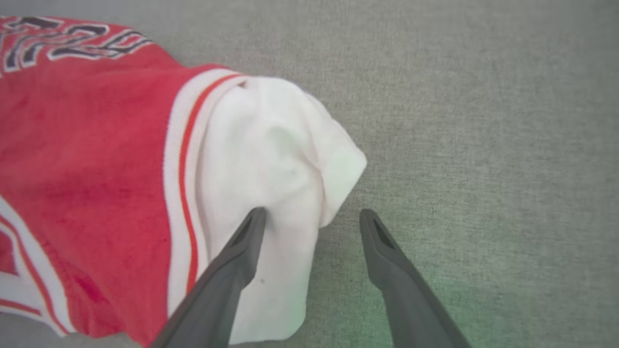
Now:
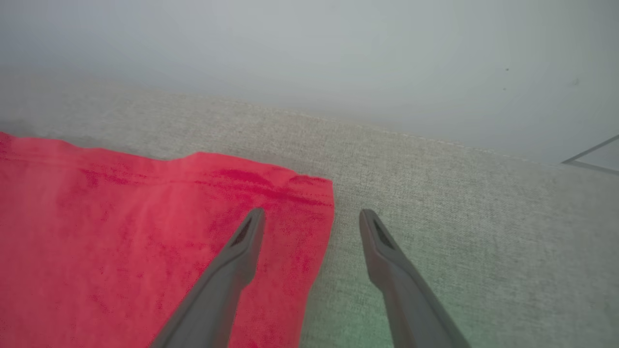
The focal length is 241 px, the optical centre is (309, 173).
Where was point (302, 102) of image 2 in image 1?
out of view
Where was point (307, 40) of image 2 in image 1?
out of view
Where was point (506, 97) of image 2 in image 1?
out of view
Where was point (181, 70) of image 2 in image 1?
out of view
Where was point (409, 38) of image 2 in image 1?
out of view
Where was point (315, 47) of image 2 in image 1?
out of view
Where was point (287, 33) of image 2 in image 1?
out of view
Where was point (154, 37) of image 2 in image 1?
out of view
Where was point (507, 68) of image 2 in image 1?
out of view
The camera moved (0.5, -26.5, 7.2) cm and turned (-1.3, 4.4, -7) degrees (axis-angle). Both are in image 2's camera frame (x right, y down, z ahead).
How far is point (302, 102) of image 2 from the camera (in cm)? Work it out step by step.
Match in image 1: out of view, so can't triangulate
Depth ≈ 29.7 cm
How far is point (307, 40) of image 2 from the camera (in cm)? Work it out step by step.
Match in image 1: out of view, so can't triangulate
Depth ≈ 21.8 cm
